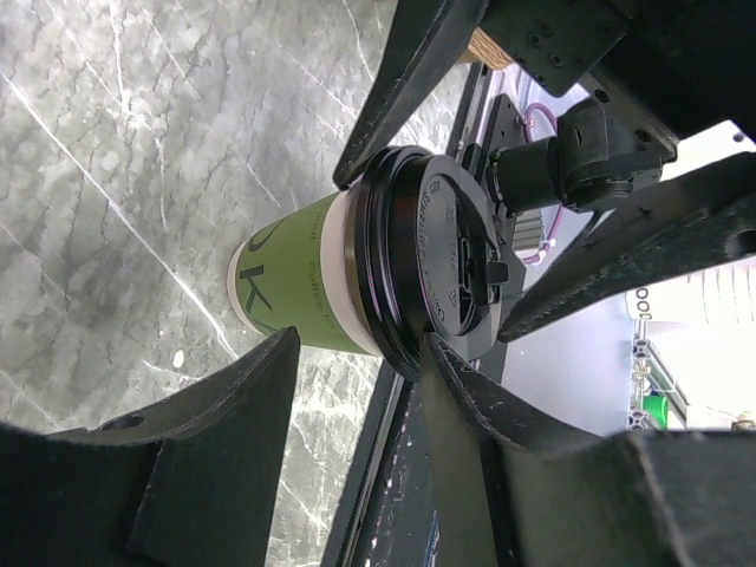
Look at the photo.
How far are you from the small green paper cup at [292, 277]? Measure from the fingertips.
53 mm
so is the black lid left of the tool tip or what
nope
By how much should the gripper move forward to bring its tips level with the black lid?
20 mm
